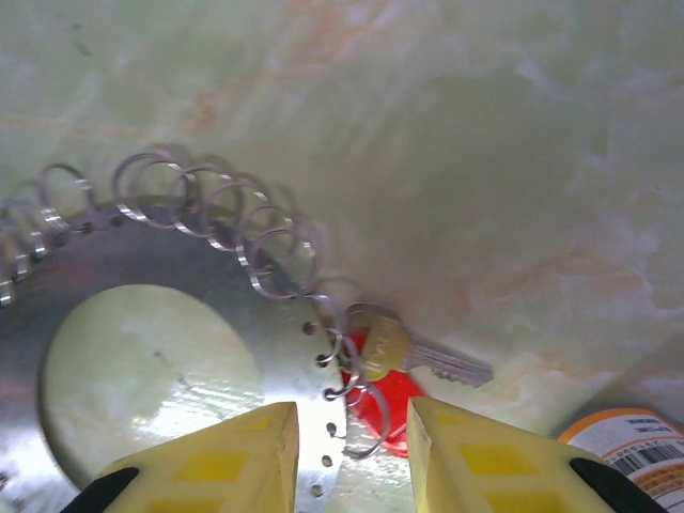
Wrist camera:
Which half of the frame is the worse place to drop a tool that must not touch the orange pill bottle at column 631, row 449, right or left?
Right.
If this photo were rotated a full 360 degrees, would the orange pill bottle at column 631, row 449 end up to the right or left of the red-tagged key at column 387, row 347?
Right.
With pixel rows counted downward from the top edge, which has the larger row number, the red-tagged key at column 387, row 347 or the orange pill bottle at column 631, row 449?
The orange pill bottle.
